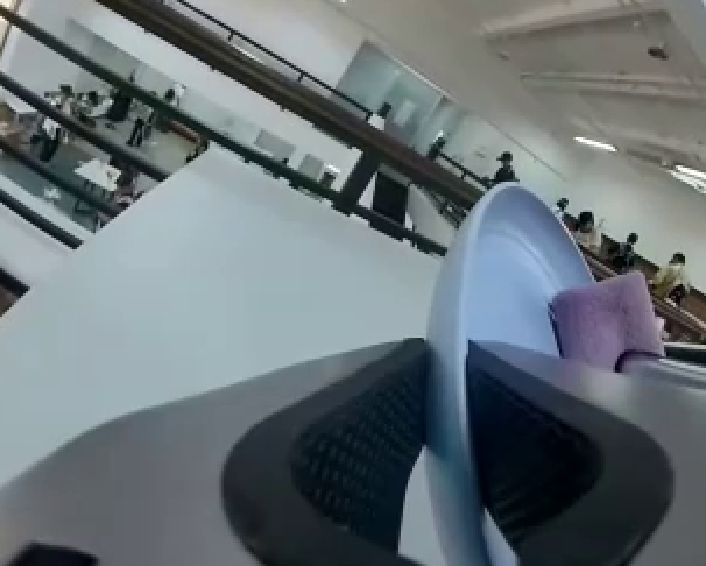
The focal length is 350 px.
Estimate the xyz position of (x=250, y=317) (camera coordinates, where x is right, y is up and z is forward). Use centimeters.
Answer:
(-12.6, -4.5, 45.7)

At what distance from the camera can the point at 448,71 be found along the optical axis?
17.533ft

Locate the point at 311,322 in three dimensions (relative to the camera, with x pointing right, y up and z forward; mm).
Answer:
(-58, -56, 518)

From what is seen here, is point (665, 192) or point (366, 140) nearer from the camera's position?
point (366, 140)

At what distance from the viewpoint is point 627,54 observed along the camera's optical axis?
9.761ft

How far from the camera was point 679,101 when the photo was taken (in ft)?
9.837

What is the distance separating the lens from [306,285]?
23.04 inches

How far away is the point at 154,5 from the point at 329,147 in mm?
5907

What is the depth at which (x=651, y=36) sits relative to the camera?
2353mm

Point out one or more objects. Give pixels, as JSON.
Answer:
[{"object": "plate", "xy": [502, 264]}]

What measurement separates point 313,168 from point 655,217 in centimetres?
628.6

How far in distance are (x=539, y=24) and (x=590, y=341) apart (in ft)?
17.943

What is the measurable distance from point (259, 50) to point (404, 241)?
5820 mm

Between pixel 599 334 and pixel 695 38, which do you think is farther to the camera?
pixel 695 38

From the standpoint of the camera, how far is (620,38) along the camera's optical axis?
9.128 ft

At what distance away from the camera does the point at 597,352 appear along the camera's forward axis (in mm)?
198

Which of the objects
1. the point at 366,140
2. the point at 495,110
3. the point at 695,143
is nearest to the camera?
the point at 366,140

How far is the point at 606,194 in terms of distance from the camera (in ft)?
17.159
